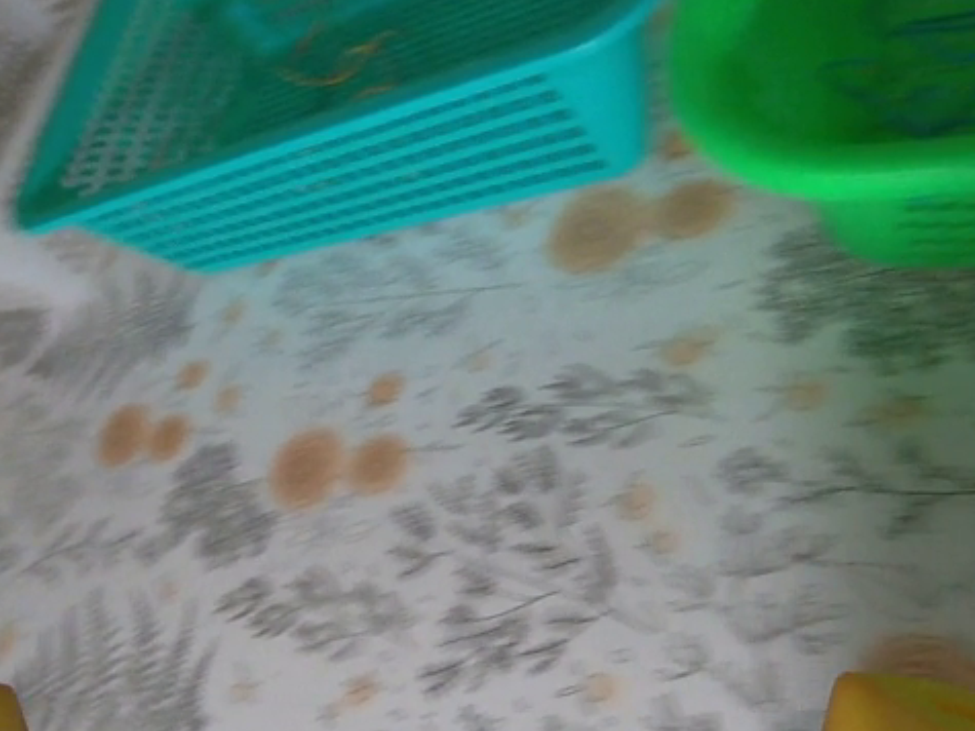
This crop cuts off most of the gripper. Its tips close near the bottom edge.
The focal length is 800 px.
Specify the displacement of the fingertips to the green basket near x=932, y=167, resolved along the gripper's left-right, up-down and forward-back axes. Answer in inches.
4.8 inches to the right, then 1.8 inches up, then 4.9 inches forward
